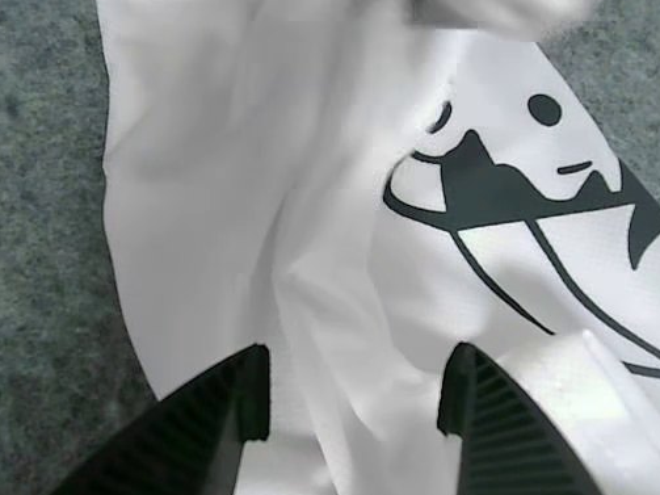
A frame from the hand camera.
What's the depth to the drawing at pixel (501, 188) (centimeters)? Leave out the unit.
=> 16.3
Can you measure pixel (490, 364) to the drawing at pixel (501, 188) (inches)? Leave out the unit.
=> 2.5
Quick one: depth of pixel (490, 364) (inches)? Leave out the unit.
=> 4.6
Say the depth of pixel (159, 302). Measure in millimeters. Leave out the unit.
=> 153
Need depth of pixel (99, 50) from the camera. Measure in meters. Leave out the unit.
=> 0.166
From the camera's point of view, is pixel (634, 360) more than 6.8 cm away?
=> yes
